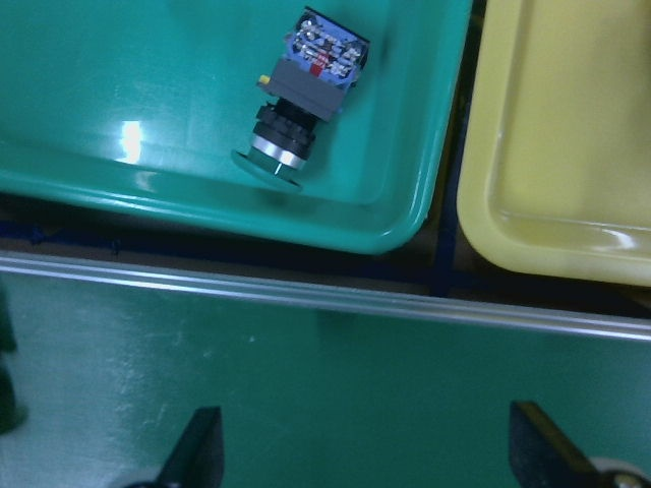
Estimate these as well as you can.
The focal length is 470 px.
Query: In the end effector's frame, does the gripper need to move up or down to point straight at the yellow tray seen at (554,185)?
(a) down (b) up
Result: (b) up
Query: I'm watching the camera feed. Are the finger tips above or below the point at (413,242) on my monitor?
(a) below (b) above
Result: (a) below
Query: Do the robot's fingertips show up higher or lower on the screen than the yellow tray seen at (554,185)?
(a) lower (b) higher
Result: (a) lower
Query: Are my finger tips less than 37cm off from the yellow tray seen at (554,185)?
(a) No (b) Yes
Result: (b) Yes
